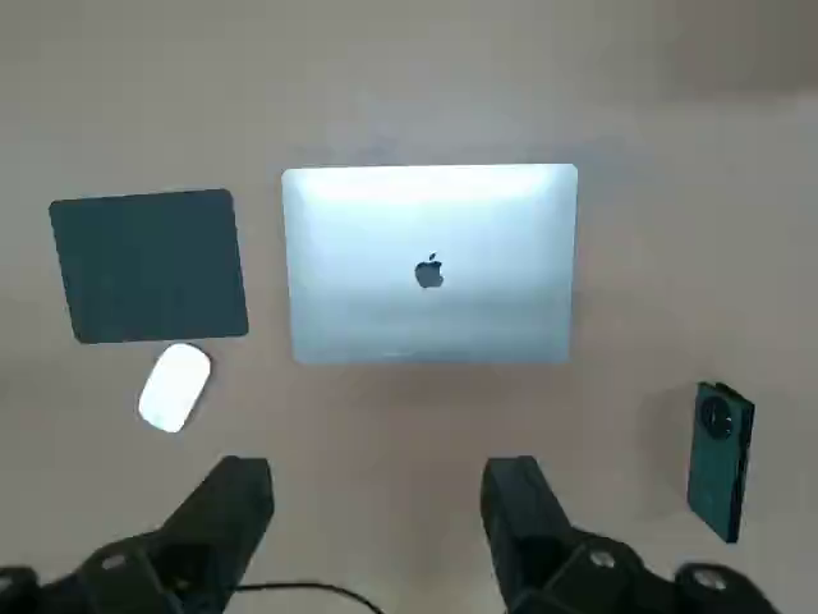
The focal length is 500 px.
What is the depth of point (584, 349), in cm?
55.0
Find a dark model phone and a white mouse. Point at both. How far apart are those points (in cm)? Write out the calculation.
Dark model phone: pixel (720, 462), depth ≈ 52.7 cm
White mouse: pixel (175, 386), depth ≈ 56.2 cm
Gap across the image ≈ 60.6 cm
Depth gap = 56.2 - 52.7 = 3.5 cm
Distance = sqrt(gap across the image^2 + depth gap^2) = sqrt(60.6^2 + 3.5^2) = 60.7 cm
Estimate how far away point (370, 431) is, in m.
0.579
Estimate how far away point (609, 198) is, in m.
0.518
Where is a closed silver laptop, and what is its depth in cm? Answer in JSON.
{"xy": [430, 264], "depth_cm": 53.1}
